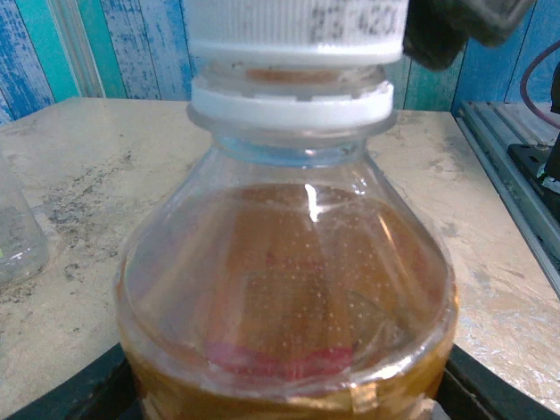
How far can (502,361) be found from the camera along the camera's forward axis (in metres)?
0.197

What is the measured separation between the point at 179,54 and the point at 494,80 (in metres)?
0.564

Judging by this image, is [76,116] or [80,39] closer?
[76,116]

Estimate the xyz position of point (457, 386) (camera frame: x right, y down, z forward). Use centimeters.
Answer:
(3.2, 3.1, 6.1)

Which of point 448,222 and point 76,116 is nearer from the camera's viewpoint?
point 448,222

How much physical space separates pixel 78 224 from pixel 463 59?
1.992 feet

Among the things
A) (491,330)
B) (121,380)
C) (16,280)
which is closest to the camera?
(121,380)

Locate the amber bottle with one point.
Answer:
[280,291]

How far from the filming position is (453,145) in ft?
1.469

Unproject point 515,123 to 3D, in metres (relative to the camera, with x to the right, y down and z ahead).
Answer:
(0.350, -0.128, 0.510)

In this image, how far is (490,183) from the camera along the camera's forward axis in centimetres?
36.6

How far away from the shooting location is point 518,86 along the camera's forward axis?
1.871 ft

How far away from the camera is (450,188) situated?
0.358m

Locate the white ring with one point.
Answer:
[291, 101]

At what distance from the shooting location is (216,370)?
4.2cm

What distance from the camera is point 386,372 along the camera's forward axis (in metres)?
0.044

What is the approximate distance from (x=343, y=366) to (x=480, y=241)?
11.45 inches

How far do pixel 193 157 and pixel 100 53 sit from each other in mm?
442

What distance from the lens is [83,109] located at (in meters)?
0.624
